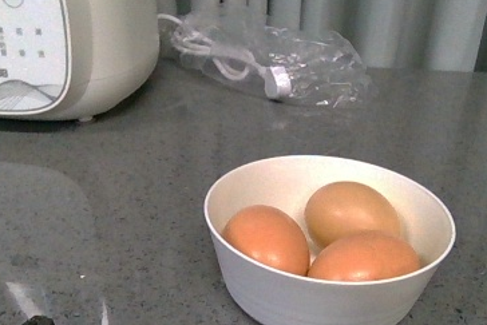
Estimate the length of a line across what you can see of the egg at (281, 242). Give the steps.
Real size ≈ 4.3 cm
Opposite edges: (231, 217), (309, 256)
Apparent size = √((309 − 231)² + (256 − 217)²) = 87 px
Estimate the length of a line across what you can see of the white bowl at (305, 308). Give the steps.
Real size ≈ 10.3 cm
Opposite edges: (214, 248), (451, 248)
Apparent size = 451 − 214 = 237 px
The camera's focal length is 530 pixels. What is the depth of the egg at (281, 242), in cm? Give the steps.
Depth = focal length × real size ÷ apparent size = 530 × 4.3 ÷ 87 = 26.2 cm
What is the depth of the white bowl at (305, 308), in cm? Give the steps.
Depth = focal length × real size ÷ apparent size = 530 × 10.3 ÷ 237 = 23.0 cm
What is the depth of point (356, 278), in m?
0.224
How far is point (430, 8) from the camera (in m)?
0.645
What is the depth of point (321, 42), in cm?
54.1
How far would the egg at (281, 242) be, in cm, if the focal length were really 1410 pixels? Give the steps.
Depth = focal length × real size ÷ apparent size = 1410 × 4.3 ÷ 87 = 69.7 cm
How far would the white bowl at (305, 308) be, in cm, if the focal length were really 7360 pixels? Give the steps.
Depth = focal length × real size ÷ apparent size = 7360 × 10.3 ÷ 237 = 319.9 cm
